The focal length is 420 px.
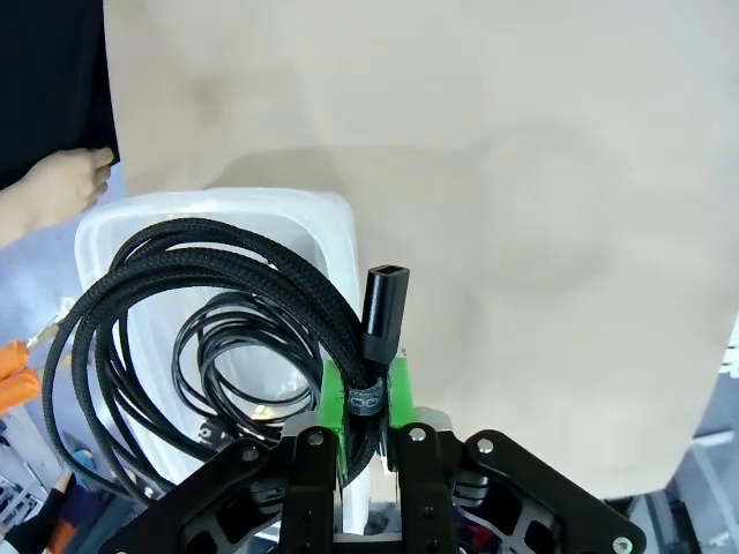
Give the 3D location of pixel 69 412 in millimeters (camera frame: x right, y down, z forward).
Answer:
(-1906, 816, 2107)

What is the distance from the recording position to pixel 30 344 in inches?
60.79

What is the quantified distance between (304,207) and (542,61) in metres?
0.20

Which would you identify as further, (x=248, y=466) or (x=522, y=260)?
(x=522, y=260)

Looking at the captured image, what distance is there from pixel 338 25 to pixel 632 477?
554mm

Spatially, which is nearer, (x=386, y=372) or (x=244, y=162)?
(x=386, y=372)

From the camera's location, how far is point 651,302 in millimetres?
308

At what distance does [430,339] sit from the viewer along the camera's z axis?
0.36 m

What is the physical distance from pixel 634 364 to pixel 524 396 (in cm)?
11.3

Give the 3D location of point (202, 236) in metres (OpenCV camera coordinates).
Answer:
(-0.058, -0.017, 0.139)

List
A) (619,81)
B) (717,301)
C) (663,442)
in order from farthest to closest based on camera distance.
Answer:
(663,442) → (717,301) → (619,81)

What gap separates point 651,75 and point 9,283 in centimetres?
274.6

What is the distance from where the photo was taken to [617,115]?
0.26 m

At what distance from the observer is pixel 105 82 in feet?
1.29

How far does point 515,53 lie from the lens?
0.26m

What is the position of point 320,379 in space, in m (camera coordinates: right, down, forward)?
(-0.040, 0.079, 0.342)

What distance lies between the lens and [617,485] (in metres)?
0.40

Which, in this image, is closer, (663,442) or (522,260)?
(522,260)

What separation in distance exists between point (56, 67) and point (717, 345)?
75.9 cm

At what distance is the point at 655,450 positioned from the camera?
372 mm

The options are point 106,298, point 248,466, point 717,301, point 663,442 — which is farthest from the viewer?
point 663,442

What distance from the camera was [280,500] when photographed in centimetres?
9.8

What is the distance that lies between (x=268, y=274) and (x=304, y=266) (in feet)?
0.04
